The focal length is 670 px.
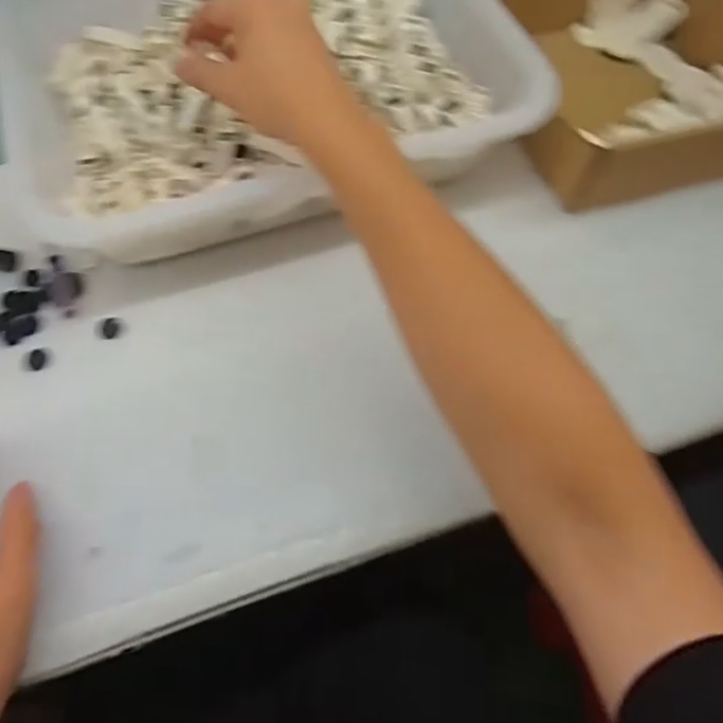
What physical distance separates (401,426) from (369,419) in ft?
0.06

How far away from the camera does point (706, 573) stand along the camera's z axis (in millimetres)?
283

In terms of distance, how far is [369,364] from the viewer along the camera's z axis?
0.43 meters

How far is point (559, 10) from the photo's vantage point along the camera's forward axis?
0.57m

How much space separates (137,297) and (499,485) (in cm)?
25.7

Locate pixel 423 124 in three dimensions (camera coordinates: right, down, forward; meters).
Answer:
(0.042, -0.171, 0.465)

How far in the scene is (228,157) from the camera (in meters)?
0.48

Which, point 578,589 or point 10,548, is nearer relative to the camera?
point 578,589

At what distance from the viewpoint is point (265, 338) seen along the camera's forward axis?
17.27 inches

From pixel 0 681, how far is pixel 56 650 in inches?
1.26

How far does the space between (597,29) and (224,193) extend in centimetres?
39.5

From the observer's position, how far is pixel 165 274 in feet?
1.46

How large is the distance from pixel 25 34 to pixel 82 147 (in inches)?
3.37

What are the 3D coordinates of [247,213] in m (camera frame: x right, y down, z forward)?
(-0.076, -0.099, 0.422)

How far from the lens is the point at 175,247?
1.385 feet

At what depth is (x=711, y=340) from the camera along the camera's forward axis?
1.548 ft

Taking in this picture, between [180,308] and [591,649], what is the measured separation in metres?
0.29

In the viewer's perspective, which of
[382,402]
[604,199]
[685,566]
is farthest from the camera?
[604,199]

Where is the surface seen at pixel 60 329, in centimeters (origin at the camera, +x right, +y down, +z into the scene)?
(-19.6, -2.3, 41.8)

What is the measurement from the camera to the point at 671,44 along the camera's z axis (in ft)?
1.89

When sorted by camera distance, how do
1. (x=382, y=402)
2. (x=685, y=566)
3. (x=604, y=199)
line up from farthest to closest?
(x=604, y=199) → (x=382, y=402) → (x=685, y=566)

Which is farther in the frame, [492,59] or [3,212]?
[492,59]

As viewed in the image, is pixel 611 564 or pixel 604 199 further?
pixel 604 199
